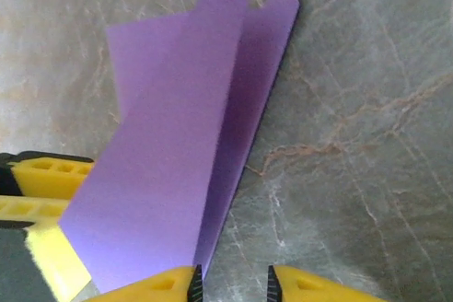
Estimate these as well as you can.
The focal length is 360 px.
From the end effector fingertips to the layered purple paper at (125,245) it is 0.045 m.
